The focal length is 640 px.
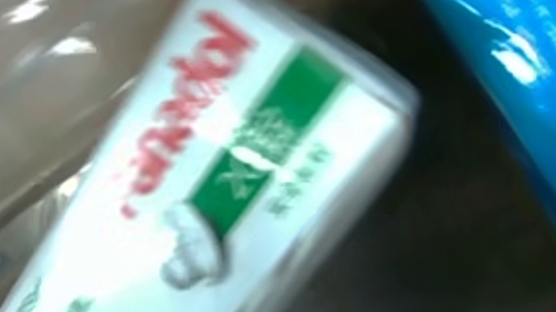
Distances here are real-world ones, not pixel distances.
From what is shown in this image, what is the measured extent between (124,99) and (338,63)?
0.055 m

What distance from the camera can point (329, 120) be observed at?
0.239 ft

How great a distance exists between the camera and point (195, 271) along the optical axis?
77mm

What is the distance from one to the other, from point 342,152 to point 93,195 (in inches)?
1.25

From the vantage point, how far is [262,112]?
0.074m

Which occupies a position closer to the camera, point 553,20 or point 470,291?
point 553,20

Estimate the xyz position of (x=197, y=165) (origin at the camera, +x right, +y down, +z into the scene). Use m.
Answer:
(-0.010, 0.001, 0.076)

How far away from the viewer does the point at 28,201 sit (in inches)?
4.87

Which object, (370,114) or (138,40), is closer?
(370,114)

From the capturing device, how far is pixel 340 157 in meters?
0.073

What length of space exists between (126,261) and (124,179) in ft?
0.035

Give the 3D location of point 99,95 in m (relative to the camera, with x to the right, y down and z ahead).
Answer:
(-0.033, -0.011, 0.116)

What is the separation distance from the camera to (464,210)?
0.111m

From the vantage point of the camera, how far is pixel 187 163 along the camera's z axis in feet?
0.250

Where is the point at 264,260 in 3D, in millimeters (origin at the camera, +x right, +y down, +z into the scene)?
(-2, 13, 77)

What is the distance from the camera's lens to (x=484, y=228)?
11.1cm

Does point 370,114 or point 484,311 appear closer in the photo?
point 370,114

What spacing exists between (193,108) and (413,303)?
6.2cm

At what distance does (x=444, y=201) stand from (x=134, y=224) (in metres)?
0.056

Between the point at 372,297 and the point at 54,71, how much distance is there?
0.235 feet

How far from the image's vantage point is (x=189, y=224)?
0.076m
